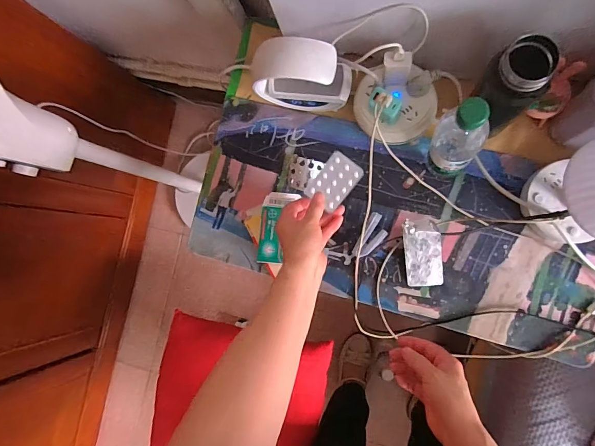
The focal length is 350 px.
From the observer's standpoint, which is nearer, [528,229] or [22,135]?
[528,229]

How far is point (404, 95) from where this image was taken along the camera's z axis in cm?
53.5

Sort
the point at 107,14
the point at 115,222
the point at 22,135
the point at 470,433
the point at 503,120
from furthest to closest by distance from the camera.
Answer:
the point at 115,222 → the point at 107,14 → the point at 22,135 → the point at 503,120 → the point at 470,433

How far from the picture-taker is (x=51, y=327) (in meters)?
1.118

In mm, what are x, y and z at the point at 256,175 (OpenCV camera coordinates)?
(-73, -87, 639)

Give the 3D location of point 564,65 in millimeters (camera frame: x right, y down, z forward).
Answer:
(372, -219, 453)

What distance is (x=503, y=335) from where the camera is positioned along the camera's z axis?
0.526 meters

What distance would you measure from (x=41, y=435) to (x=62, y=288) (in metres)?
0.449

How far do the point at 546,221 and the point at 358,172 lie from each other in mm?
287

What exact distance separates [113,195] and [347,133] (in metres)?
0.897

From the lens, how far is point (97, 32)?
108.1cm

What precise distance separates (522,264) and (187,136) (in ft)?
4.012

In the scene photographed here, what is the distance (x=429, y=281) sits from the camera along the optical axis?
55.6 centimetres

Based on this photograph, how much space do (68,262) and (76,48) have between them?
64.2 cm

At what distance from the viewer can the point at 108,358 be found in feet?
4.311

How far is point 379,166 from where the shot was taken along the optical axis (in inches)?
23.07

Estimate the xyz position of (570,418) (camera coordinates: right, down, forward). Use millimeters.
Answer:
(506, 364, 604)

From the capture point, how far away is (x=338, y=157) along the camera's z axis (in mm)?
531

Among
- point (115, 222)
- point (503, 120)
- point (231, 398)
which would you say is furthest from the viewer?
point (115, 222)

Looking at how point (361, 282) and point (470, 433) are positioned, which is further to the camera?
point (361, 282)

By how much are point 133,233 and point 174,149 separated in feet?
1.164

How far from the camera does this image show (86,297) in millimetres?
1208

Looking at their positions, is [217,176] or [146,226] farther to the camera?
[146,226]
